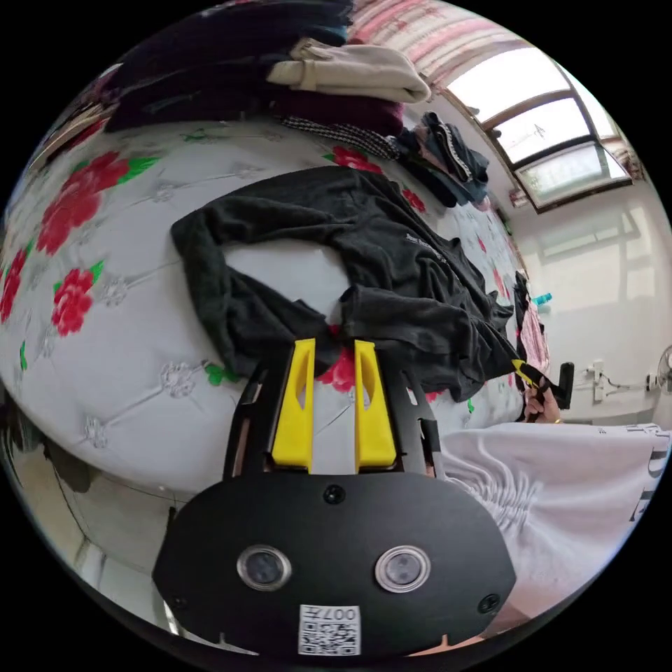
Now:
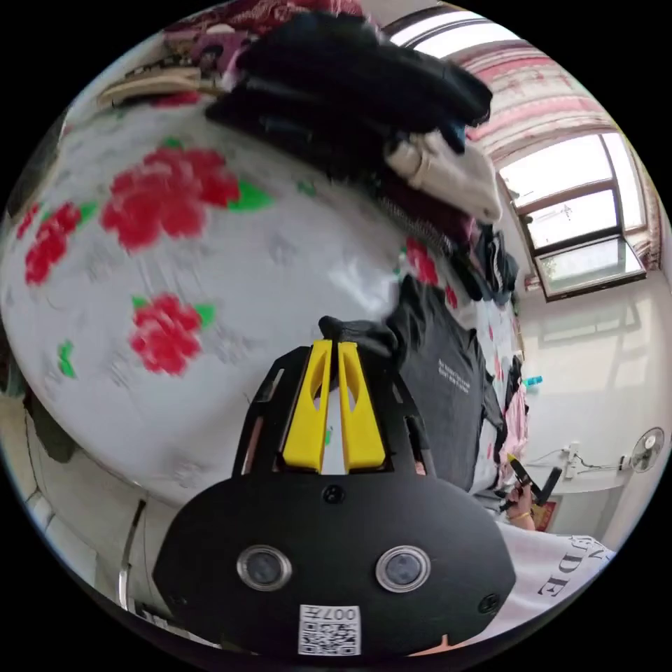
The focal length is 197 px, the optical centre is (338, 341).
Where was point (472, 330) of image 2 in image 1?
[455, 239]
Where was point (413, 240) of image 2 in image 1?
[343, 149]
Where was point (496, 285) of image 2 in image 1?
[464, 175]
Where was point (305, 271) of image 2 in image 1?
[189, 198]
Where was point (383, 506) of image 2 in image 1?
on the gripper
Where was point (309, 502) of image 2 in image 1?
on the gripper
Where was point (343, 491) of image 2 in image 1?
on the gripper
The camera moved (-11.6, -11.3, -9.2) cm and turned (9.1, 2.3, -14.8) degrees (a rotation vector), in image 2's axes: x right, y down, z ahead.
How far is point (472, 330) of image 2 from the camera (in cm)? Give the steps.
In image 1: (455, 239)
Lens distortion: too large to triangulate
Depth by eye ≈ 69.8 cm
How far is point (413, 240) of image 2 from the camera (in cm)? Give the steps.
In image 1: (343, 149)
Lens distortion: too large to triangulate
Depth by eye ≈ 54.8 cm
